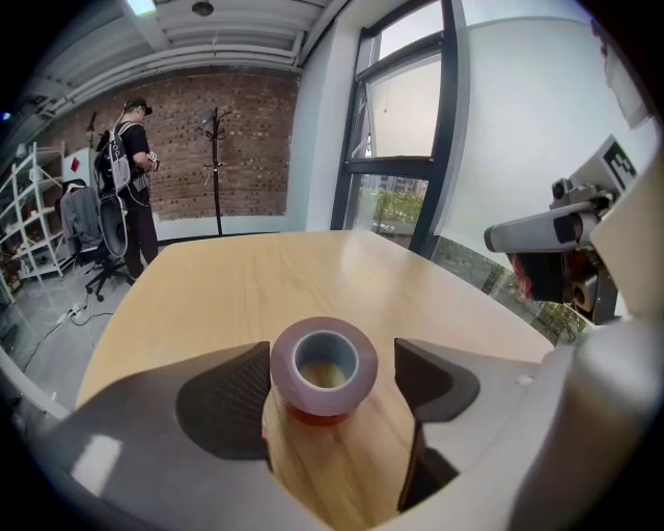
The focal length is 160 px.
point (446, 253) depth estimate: 70 centimetres.
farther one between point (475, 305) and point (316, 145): Point (316, 145).
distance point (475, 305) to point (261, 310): 35 centimetres.
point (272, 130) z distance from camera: 168 centimetres.
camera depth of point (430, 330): 17 centimetres.
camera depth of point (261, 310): 17 centimetres.
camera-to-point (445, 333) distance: 17 centimetres.
